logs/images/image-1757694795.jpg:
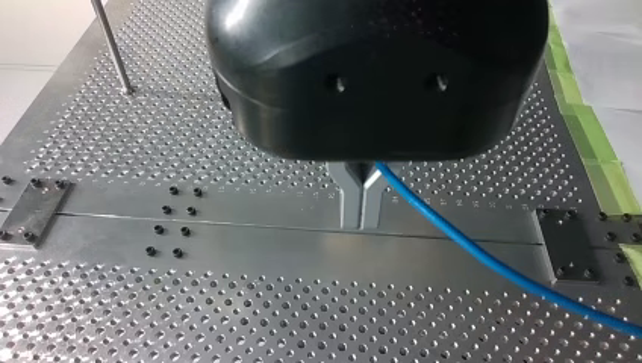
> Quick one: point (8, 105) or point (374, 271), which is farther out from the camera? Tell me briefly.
Point (8, 105), I'd say.
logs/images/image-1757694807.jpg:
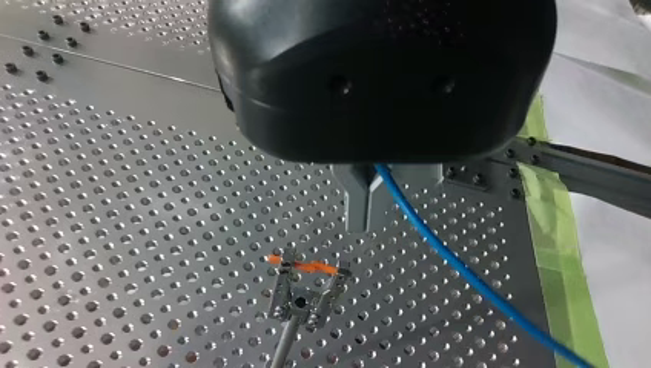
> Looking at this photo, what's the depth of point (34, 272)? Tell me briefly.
Looks like 34.8 centimeters.
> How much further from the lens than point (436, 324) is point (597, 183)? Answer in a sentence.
Point (597, 183) is 15.6 centimeters farther back.
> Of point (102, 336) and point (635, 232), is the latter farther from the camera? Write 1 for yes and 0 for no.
1
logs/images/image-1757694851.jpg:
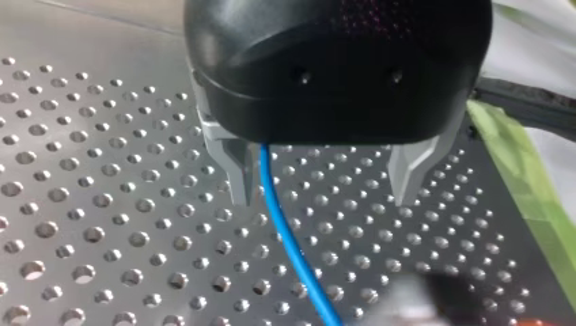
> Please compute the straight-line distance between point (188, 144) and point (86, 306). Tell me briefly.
Roughly 10.7 centimeters.
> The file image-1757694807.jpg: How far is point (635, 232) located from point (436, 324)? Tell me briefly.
Roughly 27.2 centimeters.
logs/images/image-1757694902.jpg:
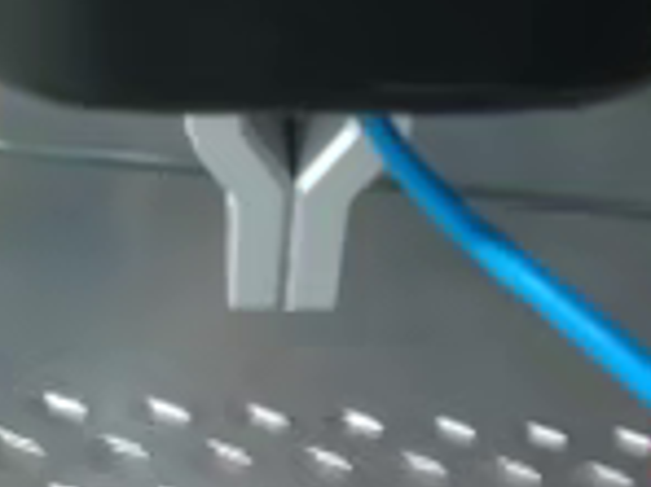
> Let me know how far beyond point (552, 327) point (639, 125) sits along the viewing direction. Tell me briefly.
By about 6.4 centimeters.
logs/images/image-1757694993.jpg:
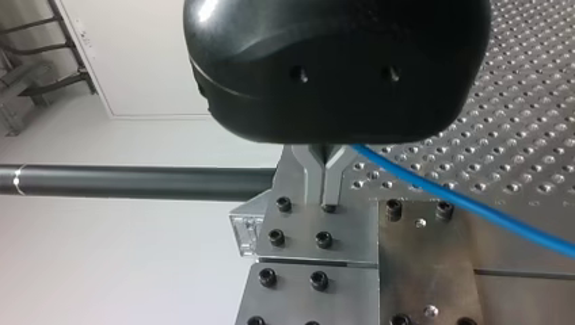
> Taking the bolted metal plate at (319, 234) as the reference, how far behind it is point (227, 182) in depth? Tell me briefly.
10.3 centimeters, approximately.
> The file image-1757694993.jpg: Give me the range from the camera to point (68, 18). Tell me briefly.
145.9 centimeters, roughly.
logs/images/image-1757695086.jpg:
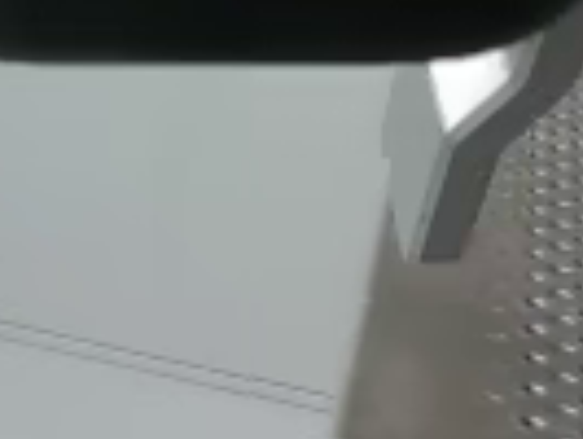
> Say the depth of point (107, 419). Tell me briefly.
151.7 centimeters, roughly.
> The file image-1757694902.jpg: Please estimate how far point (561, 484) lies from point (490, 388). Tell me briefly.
Best guess: 2.5 centimeters.
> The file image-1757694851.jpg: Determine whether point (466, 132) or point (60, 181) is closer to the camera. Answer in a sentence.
Point (60, 181) sits closer.
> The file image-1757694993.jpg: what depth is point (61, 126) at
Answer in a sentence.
That's 174.6 centimeters.
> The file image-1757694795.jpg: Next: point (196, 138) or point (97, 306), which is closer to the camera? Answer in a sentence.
Pretty sure it's point (97, 306).
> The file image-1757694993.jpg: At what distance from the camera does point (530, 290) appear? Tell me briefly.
About 21.6 centimeters.
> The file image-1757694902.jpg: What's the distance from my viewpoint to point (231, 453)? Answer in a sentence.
I'd say 25.5 centimeters.
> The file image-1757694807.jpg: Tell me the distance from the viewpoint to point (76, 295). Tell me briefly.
Roughly 34.4 centimeters.
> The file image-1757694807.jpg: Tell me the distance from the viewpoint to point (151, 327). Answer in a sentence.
That's 34.1 centimeters.
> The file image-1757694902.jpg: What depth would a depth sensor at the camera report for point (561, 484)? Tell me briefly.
Estimated at 27.4 centimeters.
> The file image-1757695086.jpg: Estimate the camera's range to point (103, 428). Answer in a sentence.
It's roughly 150.1 centimeters from the lens.
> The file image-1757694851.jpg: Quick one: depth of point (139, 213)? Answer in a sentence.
Point (139, 213) sits about 20.9 centimeters away.
